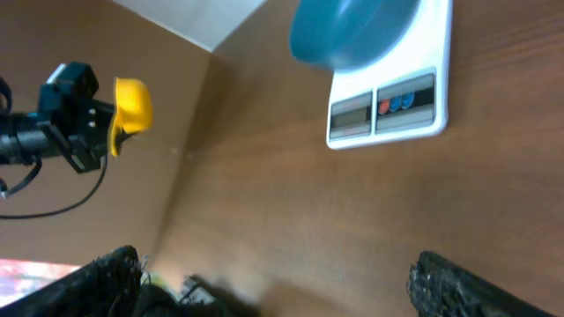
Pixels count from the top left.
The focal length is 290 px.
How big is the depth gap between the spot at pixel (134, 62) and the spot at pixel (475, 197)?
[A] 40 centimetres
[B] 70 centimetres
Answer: [B]
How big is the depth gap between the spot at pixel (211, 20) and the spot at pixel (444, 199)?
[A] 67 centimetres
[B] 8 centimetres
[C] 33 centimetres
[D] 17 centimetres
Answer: [A]
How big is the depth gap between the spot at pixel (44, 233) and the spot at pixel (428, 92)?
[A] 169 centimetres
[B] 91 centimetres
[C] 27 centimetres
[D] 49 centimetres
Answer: [D]
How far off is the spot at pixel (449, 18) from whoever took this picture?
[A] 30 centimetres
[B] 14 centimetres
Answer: [A]
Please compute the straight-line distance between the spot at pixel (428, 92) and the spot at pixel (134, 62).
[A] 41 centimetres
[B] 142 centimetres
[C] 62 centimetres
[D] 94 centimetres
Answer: [D]
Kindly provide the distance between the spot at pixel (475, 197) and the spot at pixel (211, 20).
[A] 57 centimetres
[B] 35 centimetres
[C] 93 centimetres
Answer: [C]
